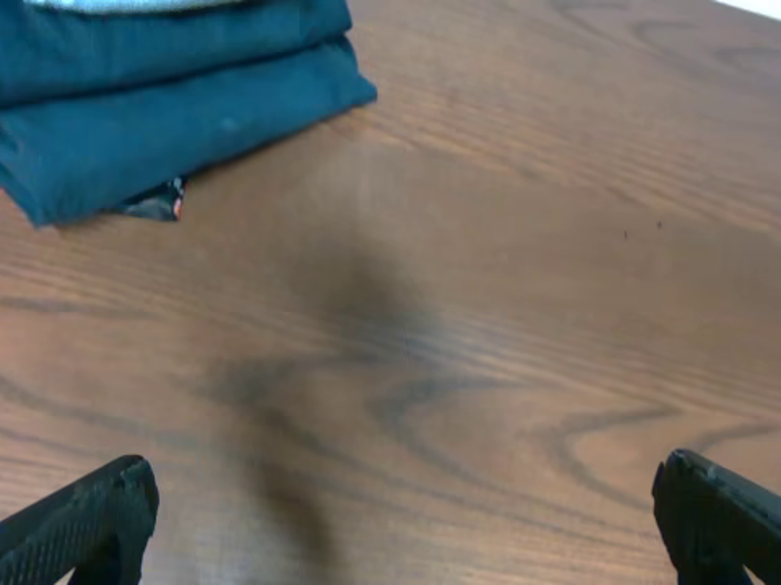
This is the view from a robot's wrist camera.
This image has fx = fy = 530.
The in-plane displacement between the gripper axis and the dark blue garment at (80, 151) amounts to 17.6 centimetres left and 1.7 centimetres up.
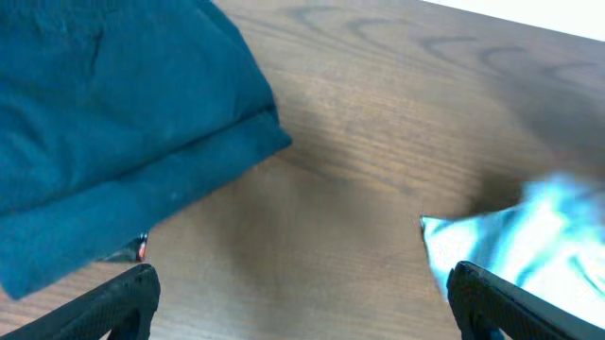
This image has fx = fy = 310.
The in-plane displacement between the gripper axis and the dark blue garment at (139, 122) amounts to 11.9 centimetres left and 0.7 centimetres up.
